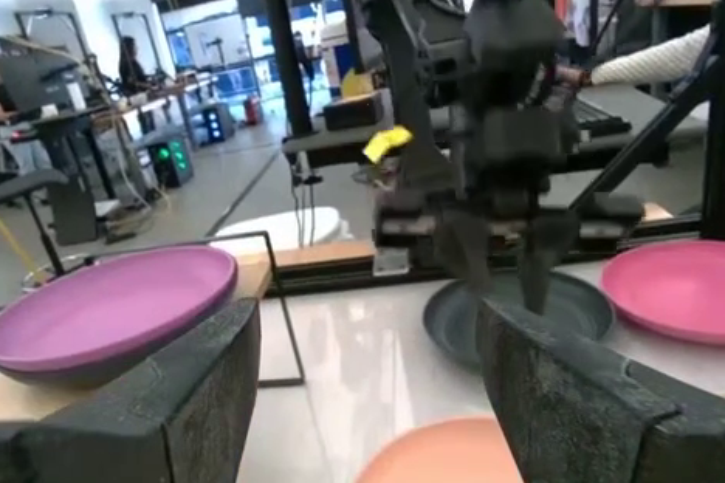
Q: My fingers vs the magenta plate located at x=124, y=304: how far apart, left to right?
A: Maybe 18.1cm left.
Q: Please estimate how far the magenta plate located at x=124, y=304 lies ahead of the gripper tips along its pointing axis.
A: 28.7cm more.
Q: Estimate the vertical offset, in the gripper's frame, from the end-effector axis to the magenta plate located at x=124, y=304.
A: It's 14.2cm down.
